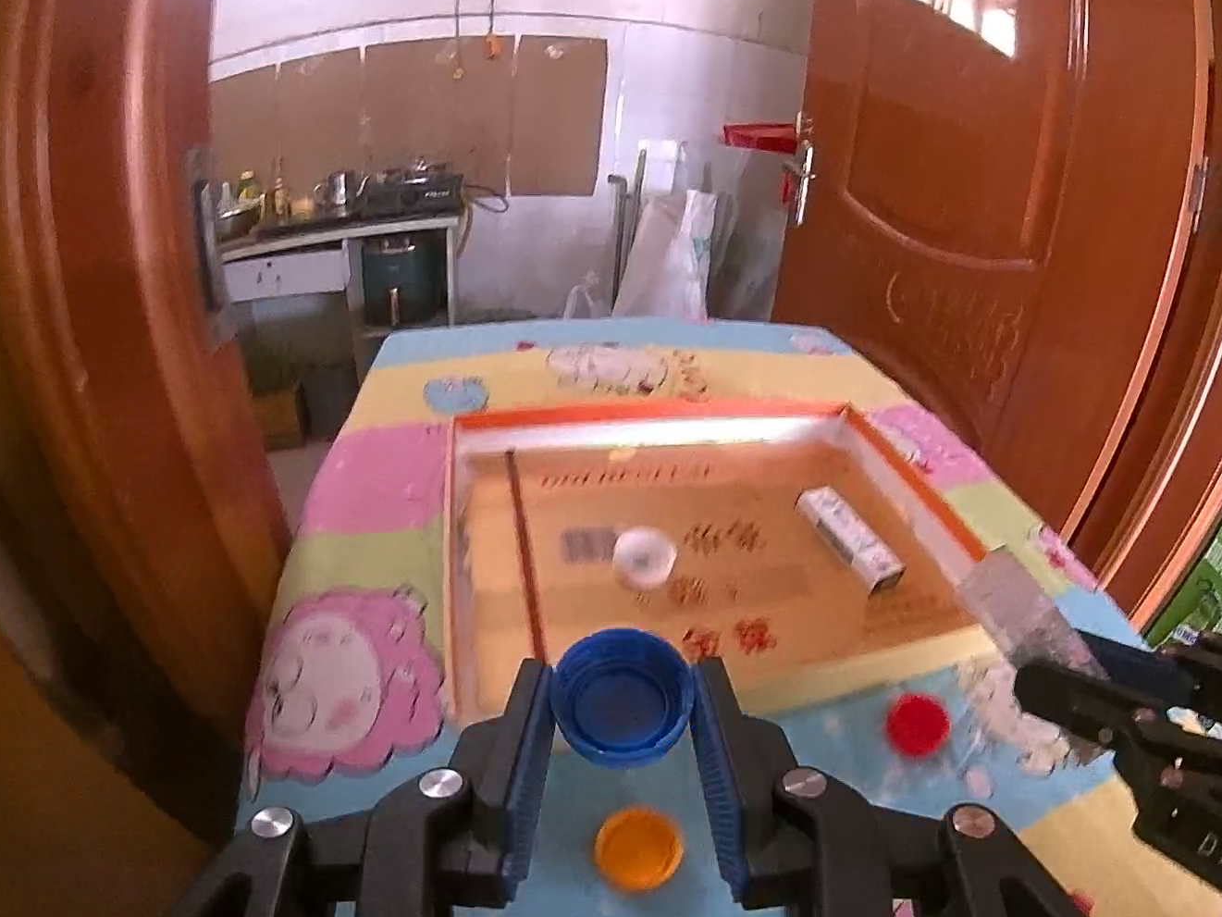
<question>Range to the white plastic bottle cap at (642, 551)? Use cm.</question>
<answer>29.0cm</answer>
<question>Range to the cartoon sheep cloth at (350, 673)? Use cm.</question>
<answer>23.0cm</answer>
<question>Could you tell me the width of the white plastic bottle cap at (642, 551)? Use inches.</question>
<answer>1.3in</answer>
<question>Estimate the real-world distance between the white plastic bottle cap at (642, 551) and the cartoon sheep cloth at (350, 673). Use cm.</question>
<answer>15.5cm</answer>
